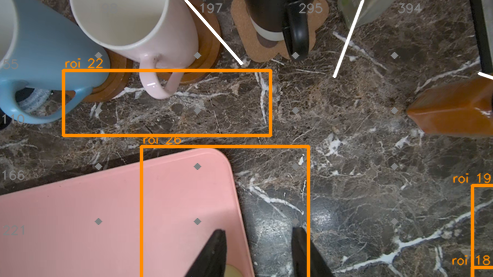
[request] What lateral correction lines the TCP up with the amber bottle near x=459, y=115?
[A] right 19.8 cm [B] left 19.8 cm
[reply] [A]
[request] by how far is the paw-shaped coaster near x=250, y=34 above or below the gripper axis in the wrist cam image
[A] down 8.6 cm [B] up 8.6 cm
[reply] [B]
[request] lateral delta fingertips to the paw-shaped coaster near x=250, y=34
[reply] left 0.9 cm
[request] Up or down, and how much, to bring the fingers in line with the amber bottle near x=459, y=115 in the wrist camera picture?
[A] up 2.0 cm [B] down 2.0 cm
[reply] [A]
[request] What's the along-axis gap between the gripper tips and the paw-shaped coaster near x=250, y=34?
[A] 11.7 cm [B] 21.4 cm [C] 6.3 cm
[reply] [B]
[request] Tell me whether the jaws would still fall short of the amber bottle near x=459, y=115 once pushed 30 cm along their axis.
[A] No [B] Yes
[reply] [A]
